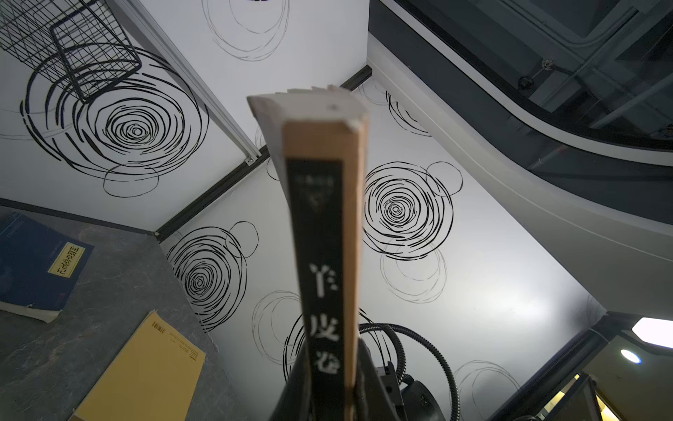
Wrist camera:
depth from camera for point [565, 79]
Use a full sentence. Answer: Relative to the camera, point [565, 79] sits at a depth of 1696 mm.
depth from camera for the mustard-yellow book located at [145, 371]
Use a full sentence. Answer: Relative to the camera, the mustard-yellow book located at [145, 371] sits at a depth of 465 mm.
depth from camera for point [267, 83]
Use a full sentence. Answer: Relative to the camera, point [267, 83] sits at a depth of 673 mm.
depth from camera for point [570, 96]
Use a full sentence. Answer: Relative to the camera, point [570, 96] sits at a depth of 1735 mm.
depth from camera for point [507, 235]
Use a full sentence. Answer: Relative to the camera, point [507, 235] sits at a depth of 725 mm.
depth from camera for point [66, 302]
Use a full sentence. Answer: Relative to the camera, point [66, 302] sits at a depth of 404 mm.
